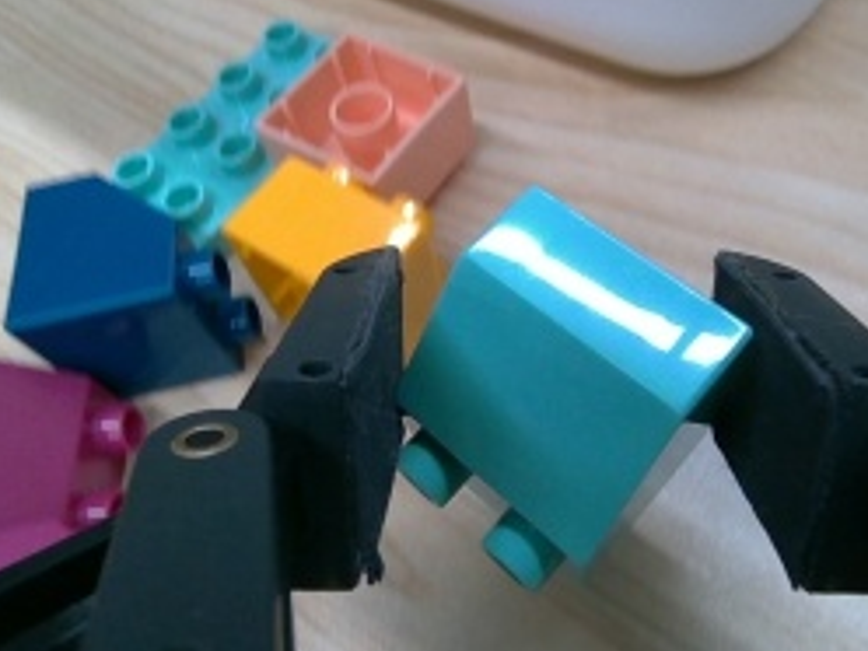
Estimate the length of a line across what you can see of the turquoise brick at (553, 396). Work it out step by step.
Actual size ≈ 3.0 cm
Endpoints: (435, 314), (651, 464)
Size in the image = sqrt((651 - 435)^2 + (464 - 314)^2) = 263 px
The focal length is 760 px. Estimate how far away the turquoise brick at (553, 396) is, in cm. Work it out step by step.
Depth = focal length * actual size / size in the image = 760 * 3.0 / 263 = 8.7 cm
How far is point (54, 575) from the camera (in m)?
0.06
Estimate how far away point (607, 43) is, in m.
0.17
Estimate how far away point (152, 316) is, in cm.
12.8
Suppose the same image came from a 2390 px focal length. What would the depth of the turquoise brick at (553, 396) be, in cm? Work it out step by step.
Depth = focal length * actual size / size in the image = 2390 * 3.0 / 263 = 27.3 cm
